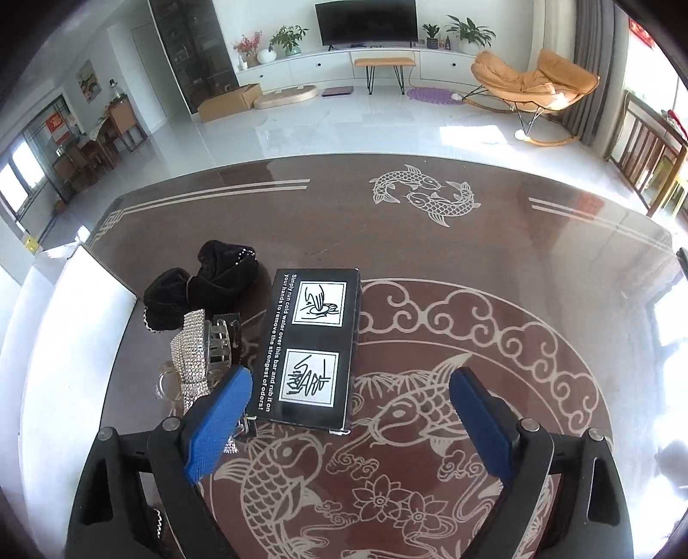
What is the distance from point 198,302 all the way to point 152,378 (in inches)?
3.65

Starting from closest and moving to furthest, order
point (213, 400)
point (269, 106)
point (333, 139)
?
point (213, 400) → point (333, 139) → point (269, 106)

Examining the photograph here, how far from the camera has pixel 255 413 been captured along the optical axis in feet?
0.44

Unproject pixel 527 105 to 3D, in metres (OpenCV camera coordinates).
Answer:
(1.028, -1.090, 0.956)

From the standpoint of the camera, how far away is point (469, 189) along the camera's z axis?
25.5cm

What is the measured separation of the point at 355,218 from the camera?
24.8cm

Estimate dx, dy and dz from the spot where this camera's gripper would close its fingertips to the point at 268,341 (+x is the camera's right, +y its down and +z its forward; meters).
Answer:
(-0.050, -0.008, 0.025)

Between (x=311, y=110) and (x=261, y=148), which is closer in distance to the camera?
(x=261, y=148)

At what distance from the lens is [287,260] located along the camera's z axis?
0.759ft

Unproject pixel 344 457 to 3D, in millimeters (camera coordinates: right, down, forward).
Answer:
(-3, 103, 146)

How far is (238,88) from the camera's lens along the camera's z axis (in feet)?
6.13

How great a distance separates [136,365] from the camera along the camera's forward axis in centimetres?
19.3

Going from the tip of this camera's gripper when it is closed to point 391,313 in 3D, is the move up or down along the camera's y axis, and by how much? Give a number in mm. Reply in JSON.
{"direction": "up", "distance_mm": 23}

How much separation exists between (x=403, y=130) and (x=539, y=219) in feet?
4.80

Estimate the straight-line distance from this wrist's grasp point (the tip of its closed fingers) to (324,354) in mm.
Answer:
23

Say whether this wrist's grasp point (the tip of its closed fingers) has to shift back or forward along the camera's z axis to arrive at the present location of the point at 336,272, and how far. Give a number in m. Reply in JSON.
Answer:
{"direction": "forward", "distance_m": 0.045}

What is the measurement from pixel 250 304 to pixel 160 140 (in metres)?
3.70

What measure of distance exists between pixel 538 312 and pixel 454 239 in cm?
9.9

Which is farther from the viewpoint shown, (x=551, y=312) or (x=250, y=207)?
(x=250, y=207)

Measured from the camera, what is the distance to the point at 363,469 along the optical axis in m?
0.14

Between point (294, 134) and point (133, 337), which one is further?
point (294, 134)

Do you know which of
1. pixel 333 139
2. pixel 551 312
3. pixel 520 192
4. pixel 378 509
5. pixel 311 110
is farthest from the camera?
pixel 311 110

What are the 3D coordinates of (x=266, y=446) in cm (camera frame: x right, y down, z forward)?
(-5.6, 10.2, 15.3)

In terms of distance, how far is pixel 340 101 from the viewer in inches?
67.54

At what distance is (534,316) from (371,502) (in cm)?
18.2

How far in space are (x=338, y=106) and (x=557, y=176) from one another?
1.61 m

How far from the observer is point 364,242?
0.756 feet
